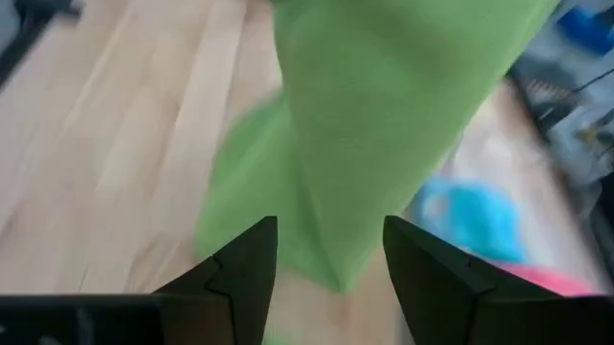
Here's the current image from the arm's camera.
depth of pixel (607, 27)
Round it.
Maybe 133 inches.
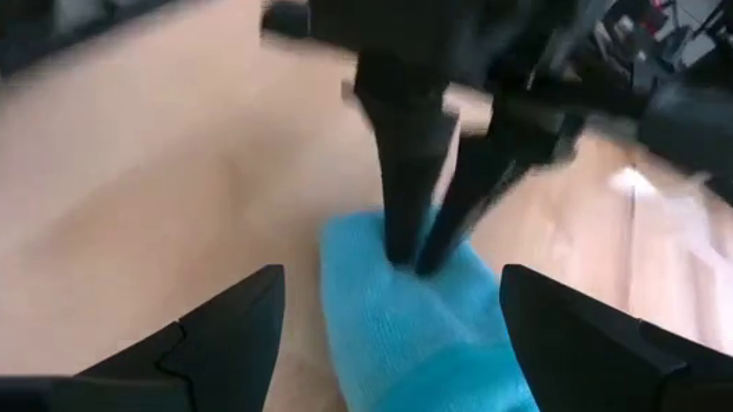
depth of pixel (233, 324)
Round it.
Maybe 3 inches.
